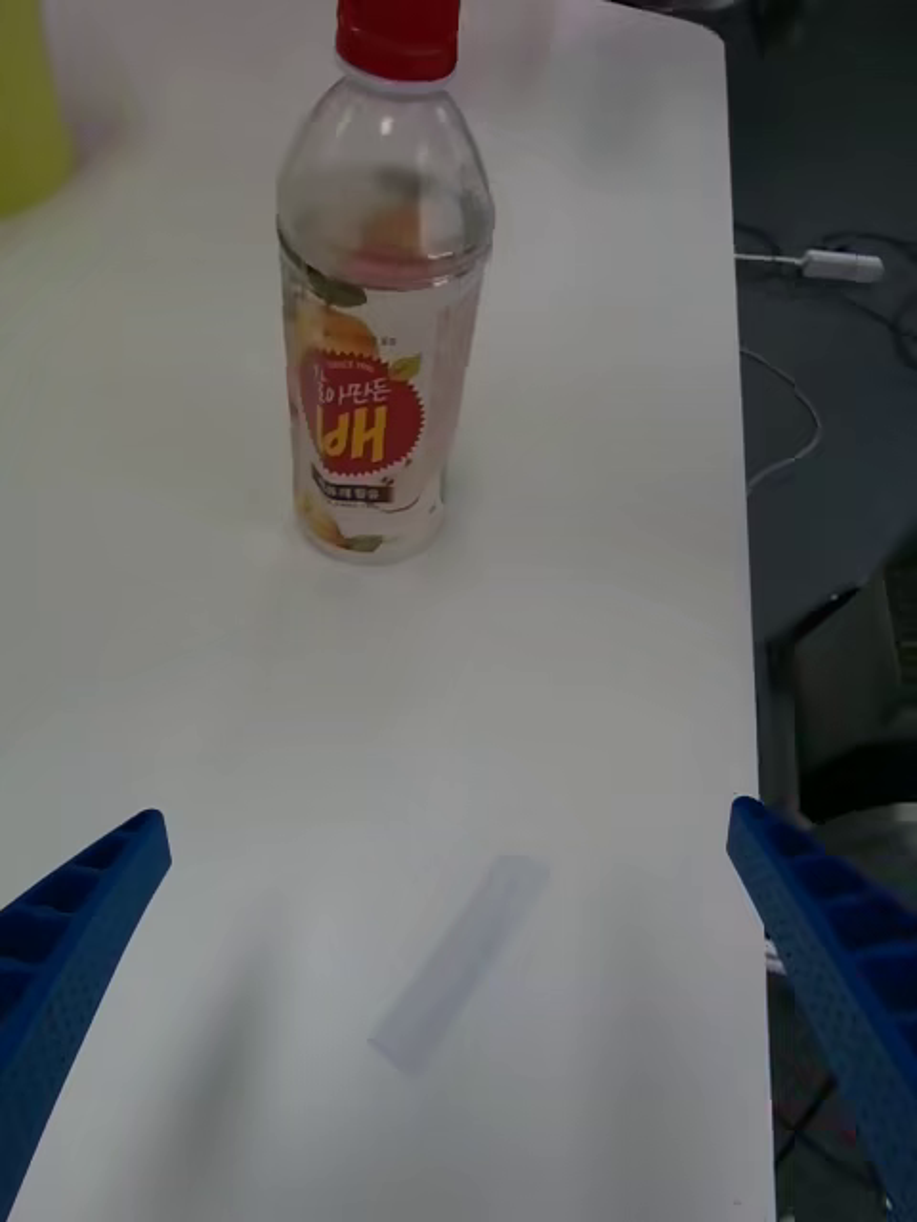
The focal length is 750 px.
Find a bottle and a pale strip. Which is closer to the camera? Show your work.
Bottle: pixel (377, 306), depth ≈ 22.5 cm
Pale strip: pixel (461, 961), depth ≈ 25.5 cm
Compare the depths: 22.5 < 25.5
Answer: bottle
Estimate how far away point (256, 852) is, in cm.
26.5
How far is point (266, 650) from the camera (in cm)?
30.6
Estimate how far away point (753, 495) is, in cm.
156.5
